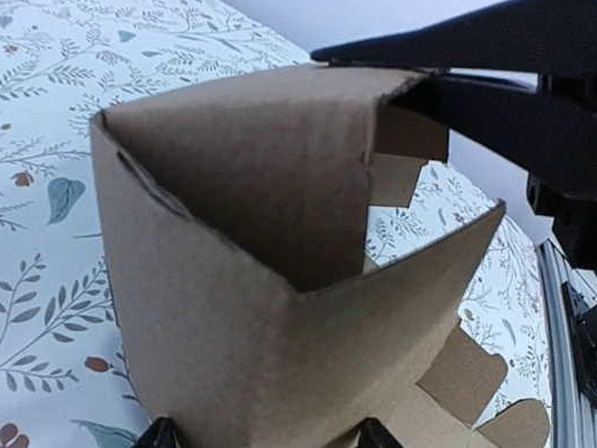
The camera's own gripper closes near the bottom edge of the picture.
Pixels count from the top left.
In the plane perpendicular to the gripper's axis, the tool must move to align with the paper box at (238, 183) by 0.5 centimetres left and 6.8 centimetres up.
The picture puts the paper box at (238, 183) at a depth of 6.3 centimetres.
